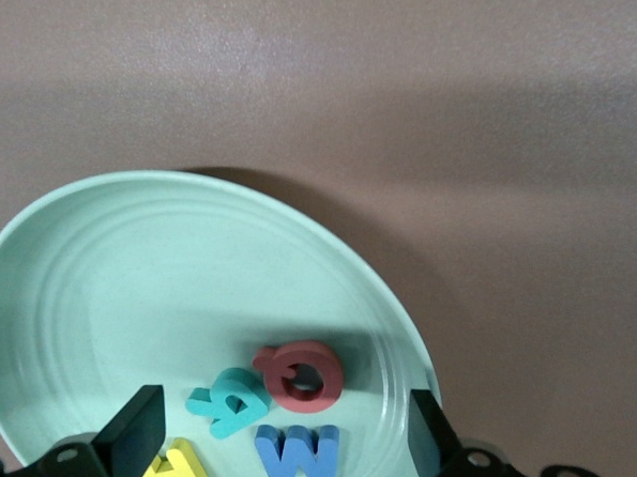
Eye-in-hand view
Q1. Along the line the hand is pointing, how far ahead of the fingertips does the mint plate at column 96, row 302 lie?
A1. around 0.024 metres

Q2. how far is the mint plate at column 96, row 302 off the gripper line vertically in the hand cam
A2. up: 0.038 metres

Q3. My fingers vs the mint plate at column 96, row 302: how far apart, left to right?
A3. left: 0.087 metres

